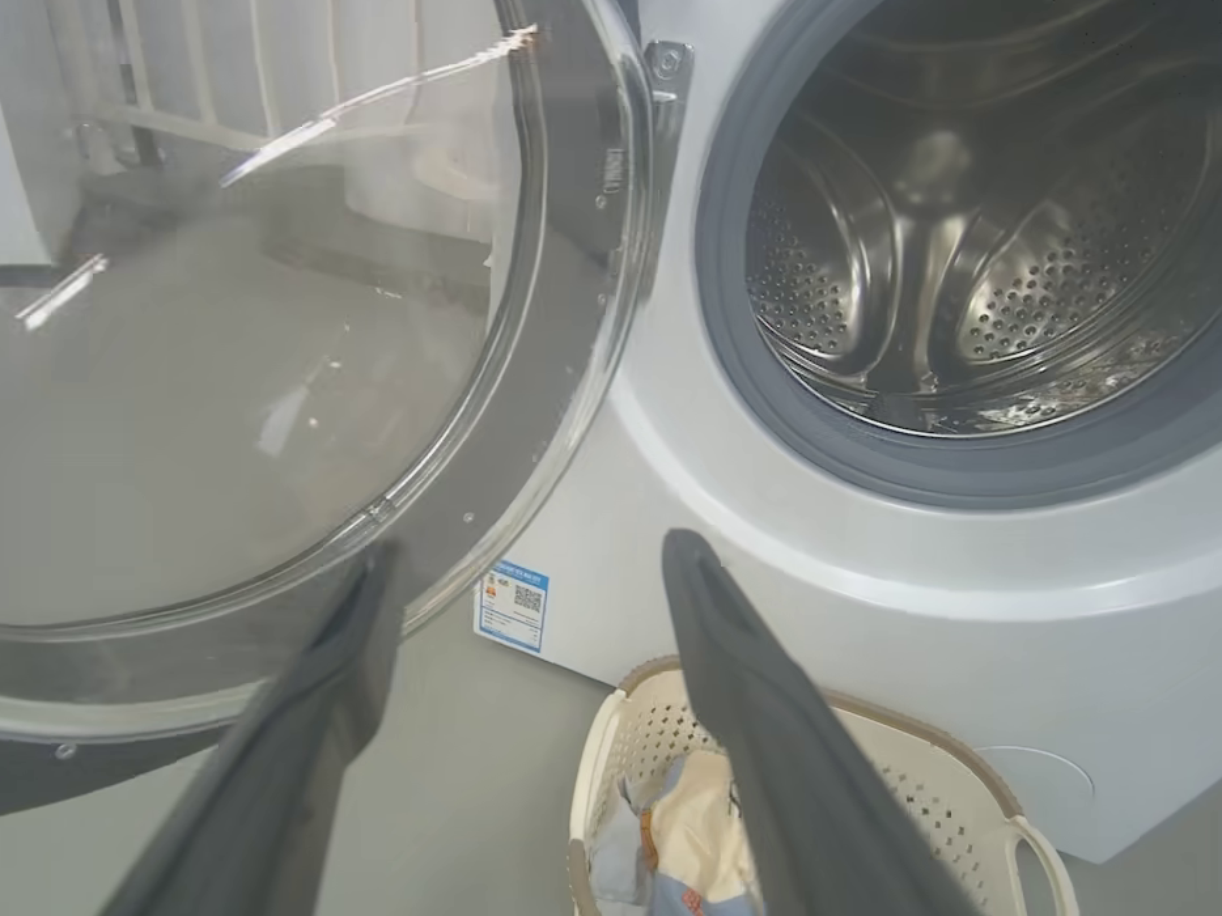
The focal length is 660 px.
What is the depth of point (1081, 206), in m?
0.51
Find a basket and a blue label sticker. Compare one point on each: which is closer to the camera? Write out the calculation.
Basket: at (951, 793), depth ≈ 44.3 cm
Blue label sticker: at (509, 619), depth ≈ 57.7 cm
Comparison: 44.3 < 57.7
Closer to the camera: basket
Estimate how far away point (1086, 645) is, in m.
0.40
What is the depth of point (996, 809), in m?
0.41
